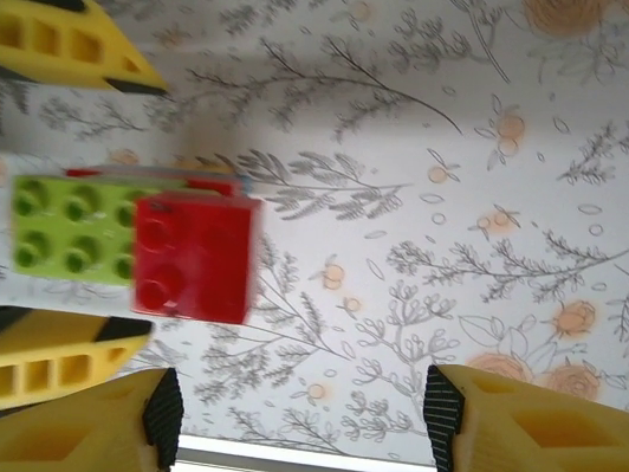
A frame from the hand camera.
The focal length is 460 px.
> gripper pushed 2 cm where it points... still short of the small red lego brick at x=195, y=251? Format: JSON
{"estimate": true}
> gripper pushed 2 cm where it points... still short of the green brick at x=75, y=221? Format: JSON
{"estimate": true}
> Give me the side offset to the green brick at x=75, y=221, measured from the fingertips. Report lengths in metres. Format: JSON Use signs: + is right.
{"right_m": -0.069}
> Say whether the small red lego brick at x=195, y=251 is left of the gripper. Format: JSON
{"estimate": true}
